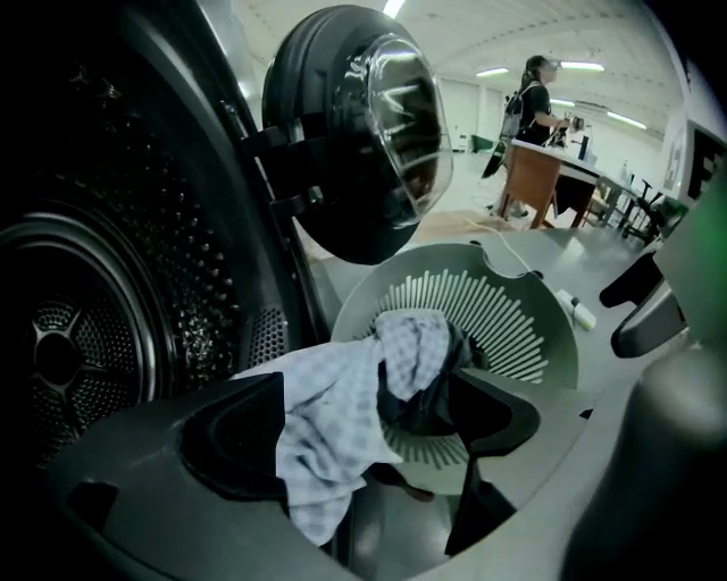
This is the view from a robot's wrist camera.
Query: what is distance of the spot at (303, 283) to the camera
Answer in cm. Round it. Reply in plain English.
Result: The range from the camera to the spot at (303, 283) is 21 centimeters.
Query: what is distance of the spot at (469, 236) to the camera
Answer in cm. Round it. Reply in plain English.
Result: The range from the camera to the spot at (469, 236) is 78 centimeters.
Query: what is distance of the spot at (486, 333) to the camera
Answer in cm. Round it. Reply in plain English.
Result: The range from the camera to the spot at (486, 333) is 36 centimeters.
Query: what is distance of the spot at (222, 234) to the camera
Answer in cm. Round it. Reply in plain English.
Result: The range from the camera to the spot at (222, 234) is 13 centimeters.
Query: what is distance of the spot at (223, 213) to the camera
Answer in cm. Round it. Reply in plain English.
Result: The range from the camera to the spot at (223, 213) is 12 centimeters.
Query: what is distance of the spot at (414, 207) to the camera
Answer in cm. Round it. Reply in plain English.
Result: The range from the camera to the spot at (414, 207) is 22 centimeters.
